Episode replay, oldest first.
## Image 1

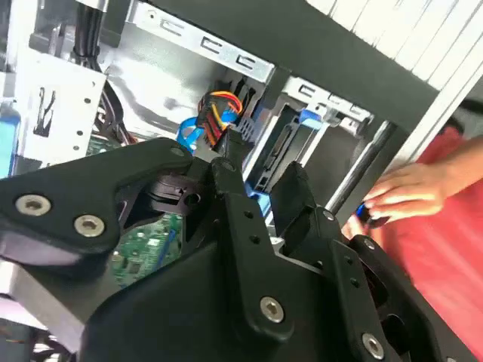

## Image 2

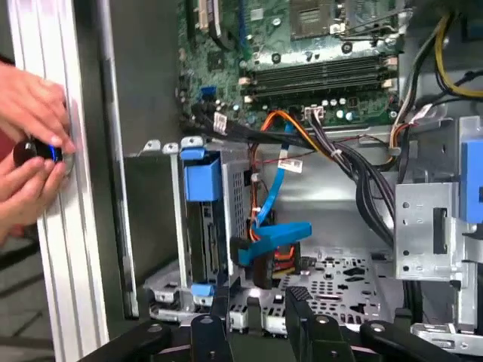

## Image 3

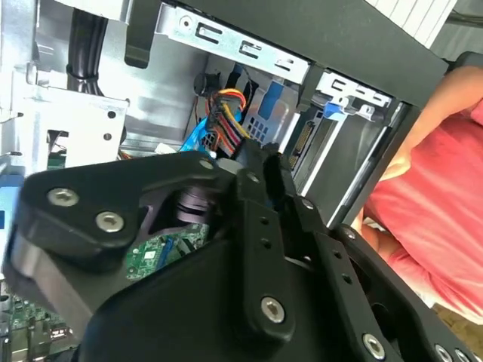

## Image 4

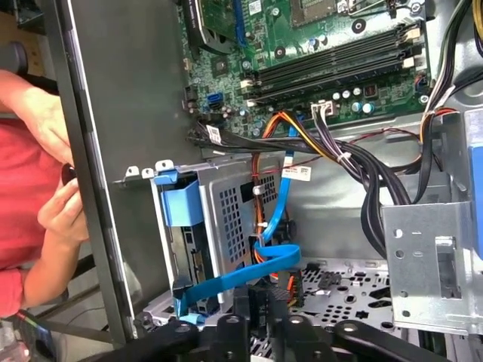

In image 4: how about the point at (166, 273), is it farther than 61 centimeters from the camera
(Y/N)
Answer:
N
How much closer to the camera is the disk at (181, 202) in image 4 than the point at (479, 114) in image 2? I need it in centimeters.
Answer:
8 centimeters
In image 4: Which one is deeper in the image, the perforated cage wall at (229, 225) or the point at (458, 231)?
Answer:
the perforated cage wall at (229, 225)
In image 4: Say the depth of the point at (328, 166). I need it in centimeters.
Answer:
31 centimeters
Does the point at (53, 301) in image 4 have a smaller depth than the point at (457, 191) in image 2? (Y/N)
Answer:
N
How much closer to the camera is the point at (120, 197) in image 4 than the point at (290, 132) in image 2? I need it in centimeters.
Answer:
5 centimeters
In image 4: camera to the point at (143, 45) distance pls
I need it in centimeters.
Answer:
30 centimeters
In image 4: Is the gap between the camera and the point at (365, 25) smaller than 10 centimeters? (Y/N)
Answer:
N
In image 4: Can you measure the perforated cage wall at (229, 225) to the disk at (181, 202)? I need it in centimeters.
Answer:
5 centimeters
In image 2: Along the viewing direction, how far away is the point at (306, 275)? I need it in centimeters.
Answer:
30 centimeters
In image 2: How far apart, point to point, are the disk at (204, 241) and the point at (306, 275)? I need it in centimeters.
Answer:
12 centimeters
